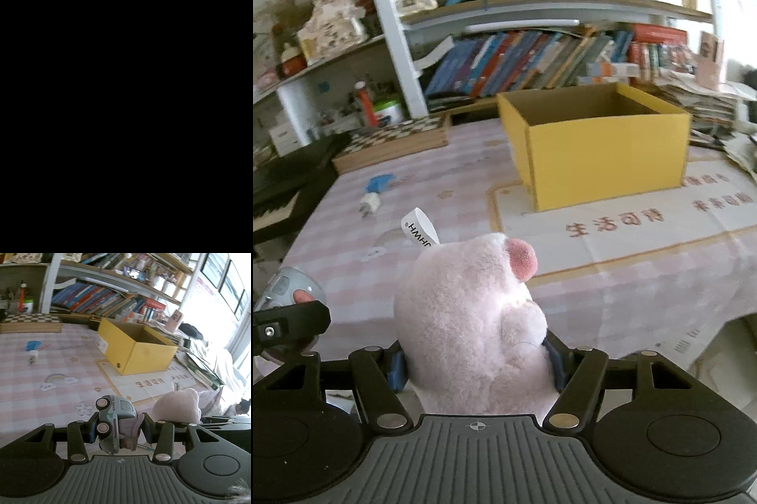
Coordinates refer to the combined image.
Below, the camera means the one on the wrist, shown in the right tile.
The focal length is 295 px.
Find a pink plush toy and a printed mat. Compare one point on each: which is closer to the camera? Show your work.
Pink plush toy: at (469, 318), depth: about 9.7 cm
Printed mat: at (635, 224), depth: about 32.5 cm
Depths: 9.7 < 32.5
Closer: pink plush toy
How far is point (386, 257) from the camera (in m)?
0.374
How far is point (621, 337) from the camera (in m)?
0.318
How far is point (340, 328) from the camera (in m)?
0.313
